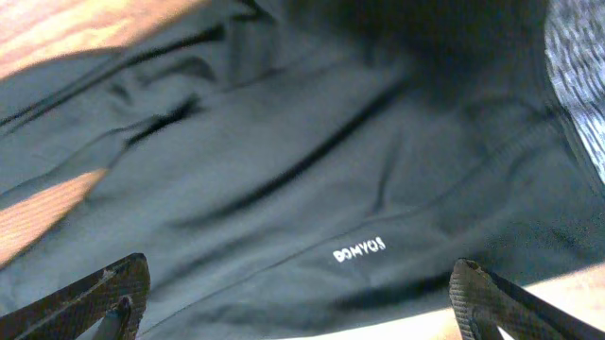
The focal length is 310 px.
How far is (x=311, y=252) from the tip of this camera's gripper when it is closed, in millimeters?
131

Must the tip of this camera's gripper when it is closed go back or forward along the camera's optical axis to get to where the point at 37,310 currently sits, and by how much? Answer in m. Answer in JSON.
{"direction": "back", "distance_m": 0.032}

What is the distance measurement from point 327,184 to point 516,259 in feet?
0.406

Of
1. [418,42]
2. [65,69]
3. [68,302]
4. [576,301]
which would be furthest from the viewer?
[65,69]

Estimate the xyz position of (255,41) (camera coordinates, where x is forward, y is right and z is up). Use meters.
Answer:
(0.183, -0.026, 0.076)

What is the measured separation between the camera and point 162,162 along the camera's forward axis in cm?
22.9

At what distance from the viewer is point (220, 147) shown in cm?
21.2

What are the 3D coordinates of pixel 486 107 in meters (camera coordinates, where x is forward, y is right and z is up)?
(0.163, 0.100, 0.033)

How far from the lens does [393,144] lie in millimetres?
182

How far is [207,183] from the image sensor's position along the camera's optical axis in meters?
0.225

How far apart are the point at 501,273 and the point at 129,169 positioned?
10.70 inches

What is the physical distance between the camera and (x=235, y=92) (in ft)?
0.645

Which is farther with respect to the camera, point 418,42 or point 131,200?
point 131,200

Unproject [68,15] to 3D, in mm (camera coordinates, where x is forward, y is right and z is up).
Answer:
(208, -158, 105)

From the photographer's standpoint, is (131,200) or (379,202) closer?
(379,202)

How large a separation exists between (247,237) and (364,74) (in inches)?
5.62

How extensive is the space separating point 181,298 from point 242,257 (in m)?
0.084

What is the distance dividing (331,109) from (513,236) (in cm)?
13.3

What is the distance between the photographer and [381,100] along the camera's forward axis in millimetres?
176

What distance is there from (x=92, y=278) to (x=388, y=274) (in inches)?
7.19

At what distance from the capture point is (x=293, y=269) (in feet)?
0.761

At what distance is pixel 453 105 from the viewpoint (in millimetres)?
167

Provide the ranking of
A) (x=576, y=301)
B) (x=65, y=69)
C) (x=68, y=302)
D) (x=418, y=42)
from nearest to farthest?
1. (x=68, y=302)
2. (x=418, y=42)
3. (x=576, y=301)
4. (x=65, y=69)

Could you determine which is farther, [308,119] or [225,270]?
[225,270]

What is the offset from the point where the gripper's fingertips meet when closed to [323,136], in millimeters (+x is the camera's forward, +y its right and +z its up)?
(97, 15, 55)

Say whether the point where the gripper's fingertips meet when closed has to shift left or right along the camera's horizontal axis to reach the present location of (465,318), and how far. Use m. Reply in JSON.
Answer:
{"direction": "right", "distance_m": 0.048}

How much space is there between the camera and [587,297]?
184mm
